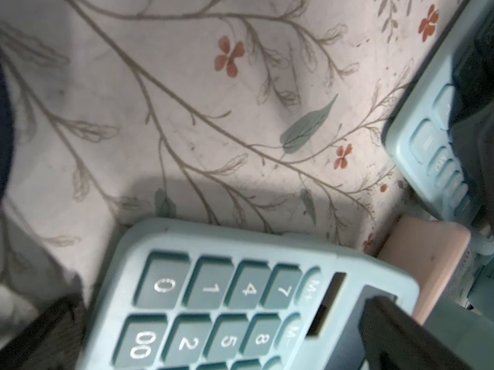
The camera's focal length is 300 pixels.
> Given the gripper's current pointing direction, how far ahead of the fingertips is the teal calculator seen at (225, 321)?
0.7 cm.
